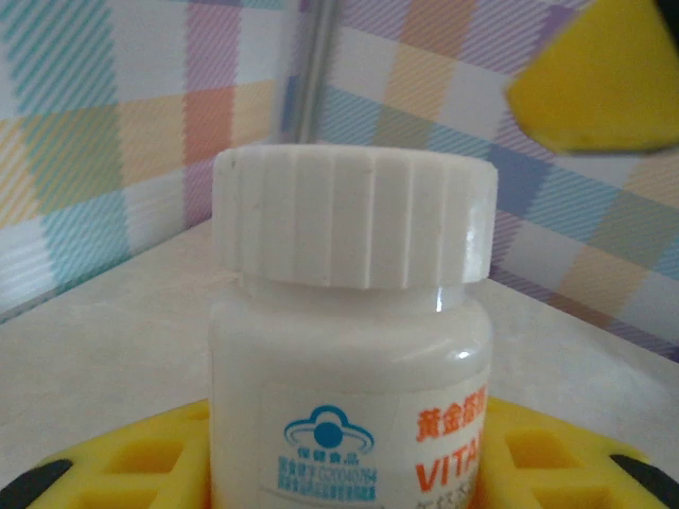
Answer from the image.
If you measured straight from point x=196, y=165 to point x=31, y=281 with a ruler, what would you get? Reply in plain English.
=> 225 mm
Which sits further from the lens, point x=327, y=47 or point x=31, y=281? Reply in plain English.
=> That would be point x=327, y=47.
what is distance of point x=48, y=183 to the camera
Reply in plain English.
=> Close to 359 mm.
